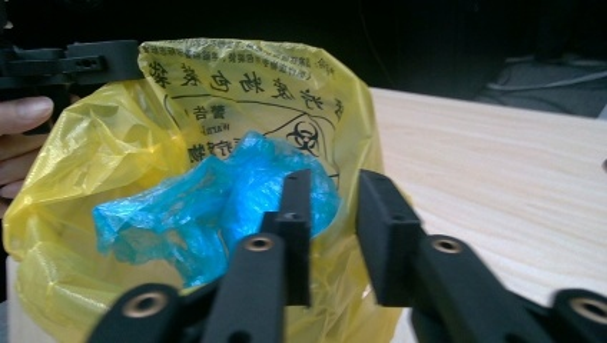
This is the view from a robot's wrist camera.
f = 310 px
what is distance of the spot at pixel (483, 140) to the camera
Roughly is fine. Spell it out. Fifteen inches
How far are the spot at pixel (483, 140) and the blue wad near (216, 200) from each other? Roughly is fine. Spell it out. Fourteen inches
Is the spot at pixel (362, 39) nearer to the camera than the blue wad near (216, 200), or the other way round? The blue wad near (216, 200)
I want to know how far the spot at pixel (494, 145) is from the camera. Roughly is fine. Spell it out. Fourteen inches
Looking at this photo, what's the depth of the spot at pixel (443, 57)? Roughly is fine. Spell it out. Fifty-seven inches
